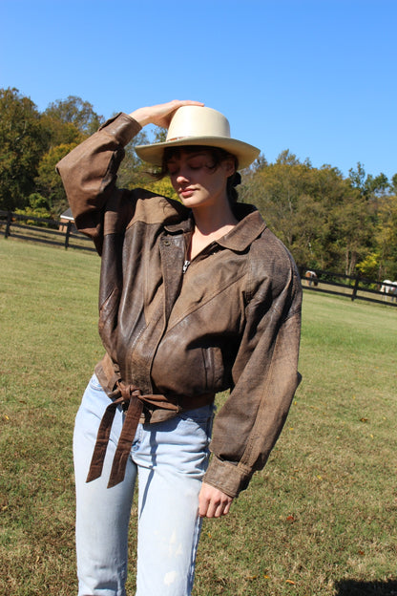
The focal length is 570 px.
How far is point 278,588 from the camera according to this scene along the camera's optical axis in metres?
3.29

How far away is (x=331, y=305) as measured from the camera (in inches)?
903

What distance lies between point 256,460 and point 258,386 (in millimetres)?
259

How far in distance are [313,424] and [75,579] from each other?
3725mm

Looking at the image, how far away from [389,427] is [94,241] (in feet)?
17.4

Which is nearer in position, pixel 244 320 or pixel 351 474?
pixel 244 320

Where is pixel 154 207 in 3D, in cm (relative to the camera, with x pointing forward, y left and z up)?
(241, 19, 38)

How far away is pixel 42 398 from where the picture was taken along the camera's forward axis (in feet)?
18.2

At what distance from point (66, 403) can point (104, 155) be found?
3607 millimetres

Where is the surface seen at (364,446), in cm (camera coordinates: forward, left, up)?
(586, -169, -151)

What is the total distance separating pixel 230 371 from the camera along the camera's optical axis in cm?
219

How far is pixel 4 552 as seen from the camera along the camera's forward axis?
315cm

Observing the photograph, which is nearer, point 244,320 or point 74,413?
point 244,320

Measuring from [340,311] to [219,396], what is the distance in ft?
47.7

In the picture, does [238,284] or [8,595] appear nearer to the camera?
[238,284]

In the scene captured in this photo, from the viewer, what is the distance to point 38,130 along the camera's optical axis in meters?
55.8

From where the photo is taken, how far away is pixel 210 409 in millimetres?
2189

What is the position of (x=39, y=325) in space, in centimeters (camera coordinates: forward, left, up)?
(867, 240, -41)

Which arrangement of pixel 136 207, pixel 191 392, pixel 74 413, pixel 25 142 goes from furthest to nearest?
pixel 25 142
pixel 74 413
pixel 136 207
pixel 191 392

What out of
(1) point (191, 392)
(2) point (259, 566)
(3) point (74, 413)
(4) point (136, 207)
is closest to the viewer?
(1) point (191, 392)

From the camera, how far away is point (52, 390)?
231 inches

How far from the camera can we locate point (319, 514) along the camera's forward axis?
4.20 metres

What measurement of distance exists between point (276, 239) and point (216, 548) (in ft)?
7.30
